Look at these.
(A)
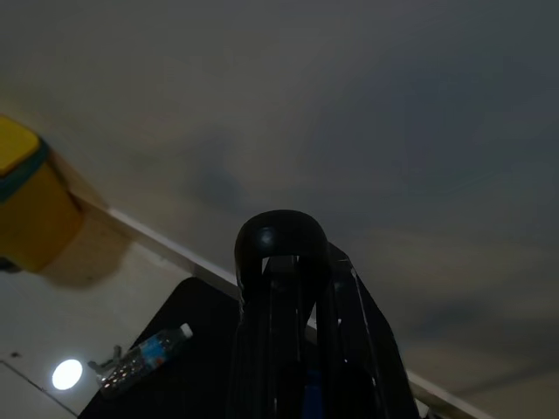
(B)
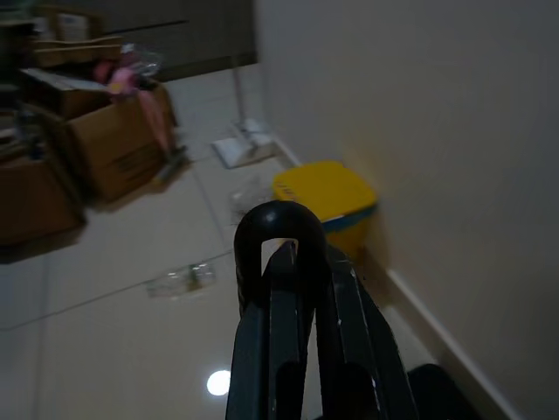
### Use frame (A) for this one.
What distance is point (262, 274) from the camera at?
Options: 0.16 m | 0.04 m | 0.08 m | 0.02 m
0.08 m

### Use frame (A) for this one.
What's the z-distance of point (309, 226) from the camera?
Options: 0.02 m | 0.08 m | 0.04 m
0.08 m

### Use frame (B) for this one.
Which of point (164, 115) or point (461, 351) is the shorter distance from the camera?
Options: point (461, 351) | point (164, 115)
point (461, 351)

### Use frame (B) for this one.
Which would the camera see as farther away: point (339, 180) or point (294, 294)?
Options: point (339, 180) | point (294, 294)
point (339, 180)

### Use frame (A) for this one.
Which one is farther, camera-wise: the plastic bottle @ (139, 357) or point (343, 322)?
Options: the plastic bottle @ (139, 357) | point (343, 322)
the plastic bottle @ (139, 357)

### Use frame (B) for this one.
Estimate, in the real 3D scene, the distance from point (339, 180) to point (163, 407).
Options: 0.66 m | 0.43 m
0.66 m

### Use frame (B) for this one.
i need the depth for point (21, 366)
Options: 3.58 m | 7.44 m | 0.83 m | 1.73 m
0.83 m

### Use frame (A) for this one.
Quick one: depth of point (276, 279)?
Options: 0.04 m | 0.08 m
0.08 m

